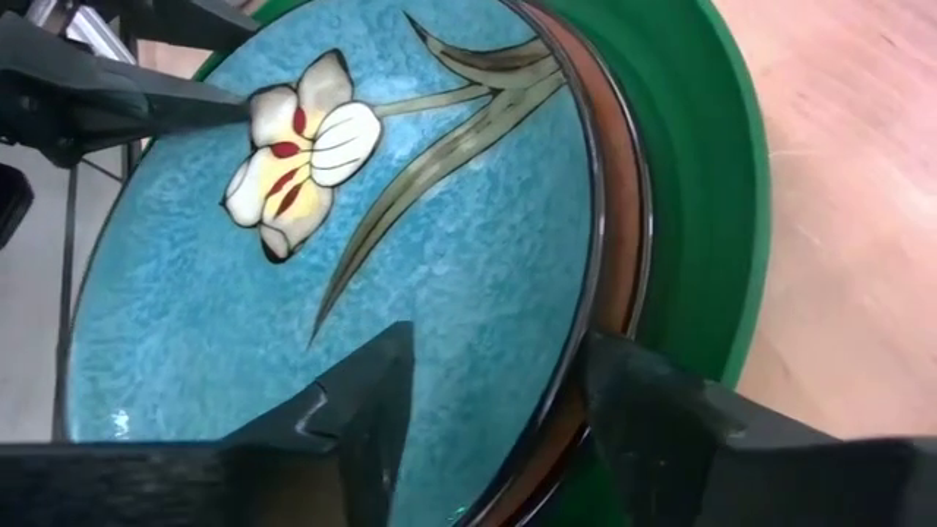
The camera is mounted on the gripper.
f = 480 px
Query: Suppose another picture is butted against this photo's right edge. Is the white flower motif nearer that shared border than the opposite edge?
Result: no
Query: If the white flower motif slid a bit leftward in the camera's view, would the room between it and the gripper become larger or smaller?
Result: larger
